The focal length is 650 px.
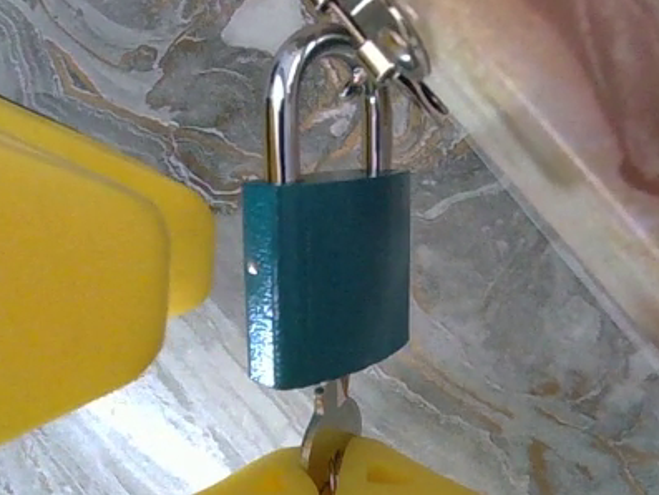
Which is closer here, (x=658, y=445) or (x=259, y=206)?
(x=259, y=206)

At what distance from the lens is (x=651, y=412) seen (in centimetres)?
12.2

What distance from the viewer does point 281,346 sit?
0.251ft

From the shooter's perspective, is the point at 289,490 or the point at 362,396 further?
the point at 362,396

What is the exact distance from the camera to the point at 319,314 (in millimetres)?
78

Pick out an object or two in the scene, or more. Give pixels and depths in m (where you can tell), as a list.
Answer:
- silver key (336,429): 0.087 m
- small blue padlock (324,279): 0.078 m
- pink pouch (616,87)

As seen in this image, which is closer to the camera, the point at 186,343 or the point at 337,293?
the point at 337,293

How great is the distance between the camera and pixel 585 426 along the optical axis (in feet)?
0.411

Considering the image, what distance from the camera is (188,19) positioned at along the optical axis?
152 mm

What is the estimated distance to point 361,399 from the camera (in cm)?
13.7

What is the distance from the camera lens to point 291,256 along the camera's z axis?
76mm

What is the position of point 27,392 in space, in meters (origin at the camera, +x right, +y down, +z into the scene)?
(-0.023, 0.011, 0.048)

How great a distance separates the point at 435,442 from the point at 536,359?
0.026m

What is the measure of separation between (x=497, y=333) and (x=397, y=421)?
1.08 inches

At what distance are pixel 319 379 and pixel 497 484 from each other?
6.8 cm

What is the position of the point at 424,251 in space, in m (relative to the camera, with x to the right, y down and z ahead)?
(0.020, 0.001, 0.135)

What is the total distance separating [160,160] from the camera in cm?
15.2

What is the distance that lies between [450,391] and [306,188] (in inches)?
2.83
